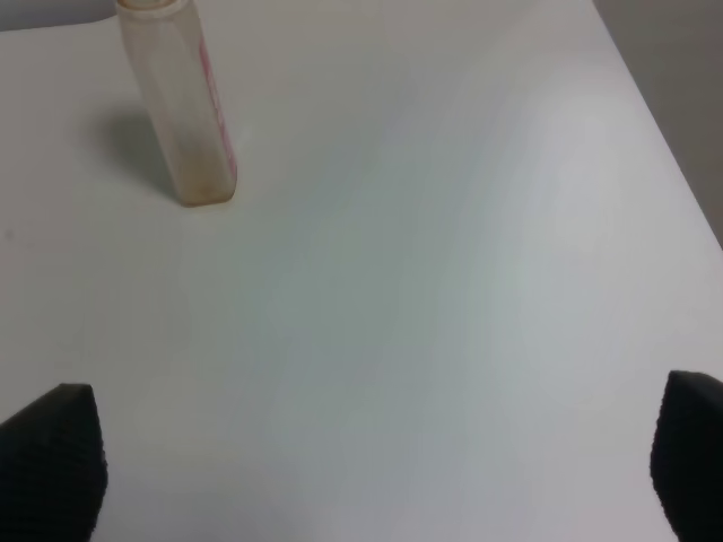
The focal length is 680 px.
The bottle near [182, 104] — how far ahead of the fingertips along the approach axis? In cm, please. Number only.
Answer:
30.3
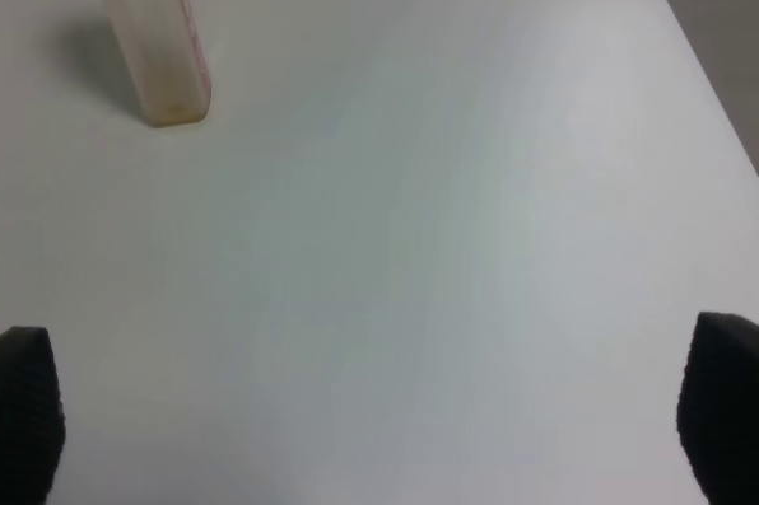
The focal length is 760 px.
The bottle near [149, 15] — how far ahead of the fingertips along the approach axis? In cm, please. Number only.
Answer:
30.4
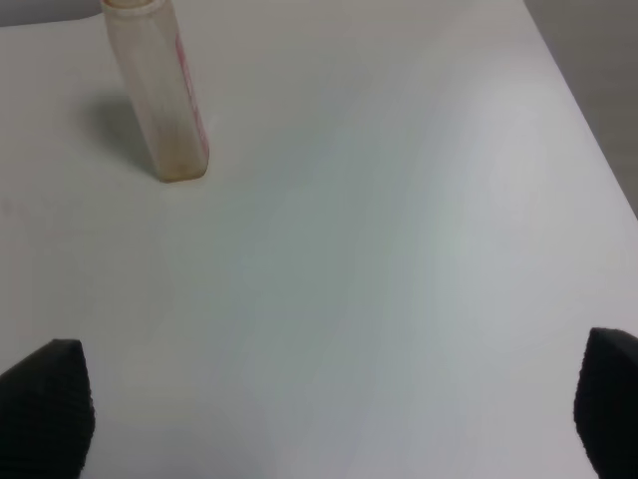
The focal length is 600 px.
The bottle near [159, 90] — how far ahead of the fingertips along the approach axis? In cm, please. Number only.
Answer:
30.2
